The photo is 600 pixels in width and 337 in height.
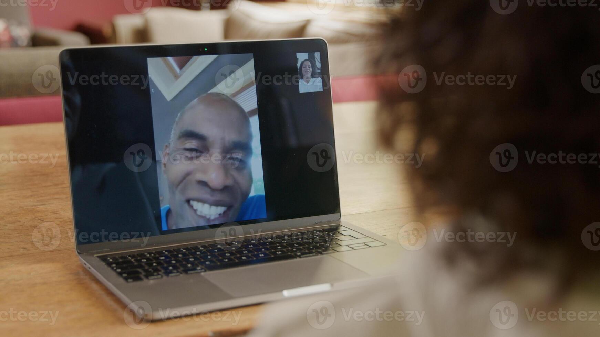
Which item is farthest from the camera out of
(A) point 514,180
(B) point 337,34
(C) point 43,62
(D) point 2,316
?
(C) point 43,62

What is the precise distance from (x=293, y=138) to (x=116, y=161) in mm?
268

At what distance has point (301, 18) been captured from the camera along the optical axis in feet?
15.9

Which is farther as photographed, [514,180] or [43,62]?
[43,62]

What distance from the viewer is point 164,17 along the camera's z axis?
5051 mm

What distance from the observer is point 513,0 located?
28cm

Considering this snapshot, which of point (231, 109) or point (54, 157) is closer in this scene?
point (231, 109)

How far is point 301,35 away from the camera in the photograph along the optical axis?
11.3 ft

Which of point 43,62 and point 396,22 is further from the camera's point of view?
point 43,62

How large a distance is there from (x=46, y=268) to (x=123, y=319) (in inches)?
8.3

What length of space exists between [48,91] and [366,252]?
301 cm

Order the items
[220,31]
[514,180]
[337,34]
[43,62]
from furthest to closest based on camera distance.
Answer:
[220,31] → [43,62] → [337,34] → [514,180]

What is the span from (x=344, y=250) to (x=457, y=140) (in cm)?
47

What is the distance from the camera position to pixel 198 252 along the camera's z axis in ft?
2.43

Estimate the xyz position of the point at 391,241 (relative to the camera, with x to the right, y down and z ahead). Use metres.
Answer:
(0.13, 0.10, 0.78)

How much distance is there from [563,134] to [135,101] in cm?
65

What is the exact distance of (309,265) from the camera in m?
0.69

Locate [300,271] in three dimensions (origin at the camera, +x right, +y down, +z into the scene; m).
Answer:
(0.00, 0.12, 0.67)

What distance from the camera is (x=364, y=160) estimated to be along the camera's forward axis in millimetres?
1259

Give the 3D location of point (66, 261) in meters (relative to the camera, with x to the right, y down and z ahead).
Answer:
(-0.31, 0.12, 0.75)

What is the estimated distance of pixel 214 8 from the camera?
696 cm

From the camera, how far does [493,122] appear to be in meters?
0.28

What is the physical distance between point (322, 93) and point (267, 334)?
1.76 feet
